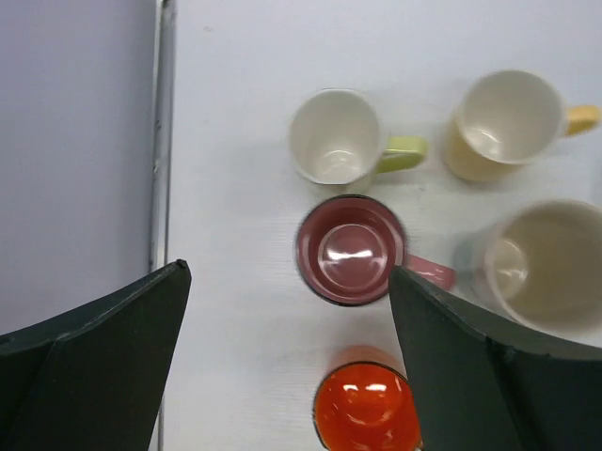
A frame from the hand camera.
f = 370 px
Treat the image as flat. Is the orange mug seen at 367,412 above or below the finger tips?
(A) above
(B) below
B

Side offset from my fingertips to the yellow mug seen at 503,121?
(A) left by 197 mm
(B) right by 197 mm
B

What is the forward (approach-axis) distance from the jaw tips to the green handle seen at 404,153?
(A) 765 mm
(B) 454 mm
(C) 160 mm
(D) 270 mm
C

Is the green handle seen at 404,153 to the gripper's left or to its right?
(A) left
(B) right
B

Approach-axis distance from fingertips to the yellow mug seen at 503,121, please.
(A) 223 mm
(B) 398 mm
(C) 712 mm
A

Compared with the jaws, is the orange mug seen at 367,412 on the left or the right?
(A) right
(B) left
A

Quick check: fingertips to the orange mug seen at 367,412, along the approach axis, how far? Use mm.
6 mm

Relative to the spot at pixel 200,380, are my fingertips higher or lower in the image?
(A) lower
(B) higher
B

